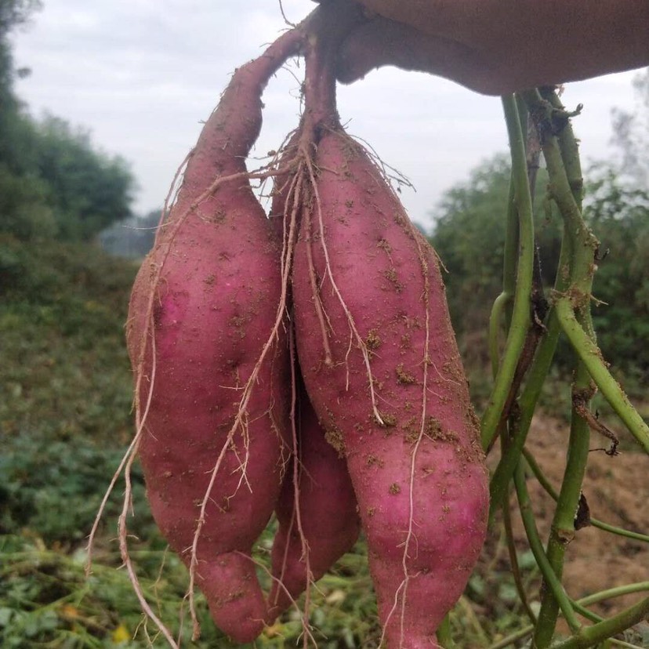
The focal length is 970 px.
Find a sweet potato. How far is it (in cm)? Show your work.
Location: (213, 363)
Endpoints: (217, 621), (241, 69)
Span in pixels = √((241 - 217)² + (621 - 69)²) = 553 px
Physical span ≈ 22.0 cm
Depth = focal length · physical span / span in pixels = 970 · 22.0 / 553 = 38.6 cm
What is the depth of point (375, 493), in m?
0.361
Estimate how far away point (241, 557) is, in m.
0.401
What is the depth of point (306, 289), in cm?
37.7
